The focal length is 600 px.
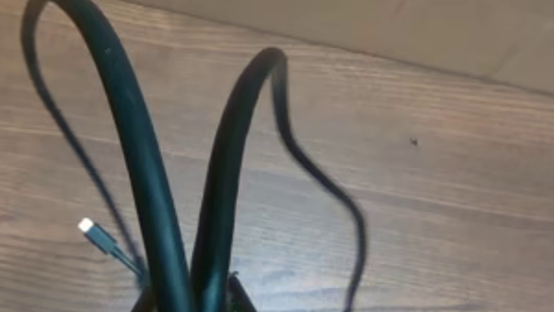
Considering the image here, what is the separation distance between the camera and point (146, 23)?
25.03 inches

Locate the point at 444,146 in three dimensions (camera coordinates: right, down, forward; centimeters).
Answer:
(17.8, -1.2, 67.7)

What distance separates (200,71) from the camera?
63.2 cm

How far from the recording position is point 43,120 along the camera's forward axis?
1.858 feet

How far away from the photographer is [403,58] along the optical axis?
701mm

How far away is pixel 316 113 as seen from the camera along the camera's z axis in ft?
2.132

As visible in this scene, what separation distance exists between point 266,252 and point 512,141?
1.034 ft

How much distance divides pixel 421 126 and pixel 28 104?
0.417m

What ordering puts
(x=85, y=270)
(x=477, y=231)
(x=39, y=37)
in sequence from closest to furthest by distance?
(x=85, y=270), (x=39, y=37), (x=477, y=231)

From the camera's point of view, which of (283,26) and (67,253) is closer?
(67,253)

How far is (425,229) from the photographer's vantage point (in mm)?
635

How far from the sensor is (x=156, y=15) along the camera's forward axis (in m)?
0.642

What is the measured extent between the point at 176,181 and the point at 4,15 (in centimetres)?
25.6

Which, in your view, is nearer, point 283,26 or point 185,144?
point 185,144

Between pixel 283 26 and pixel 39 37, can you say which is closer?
pixel 39 37

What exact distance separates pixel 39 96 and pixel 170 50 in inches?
5.74

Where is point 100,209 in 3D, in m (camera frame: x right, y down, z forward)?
(-0.165, 0.050, 0.553)

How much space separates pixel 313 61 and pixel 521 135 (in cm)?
24.9

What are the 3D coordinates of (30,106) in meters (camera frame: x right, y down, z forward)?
(-0.244, -0.048, 0.568)

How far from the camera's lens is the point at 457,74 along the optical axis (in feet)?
2.359

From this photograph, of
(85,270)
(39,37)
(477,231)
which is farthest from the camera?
(477,231)

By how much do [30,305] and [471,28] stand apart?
50.7 centimetres

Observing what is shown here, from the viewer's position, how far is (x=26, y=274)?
0.515 meters
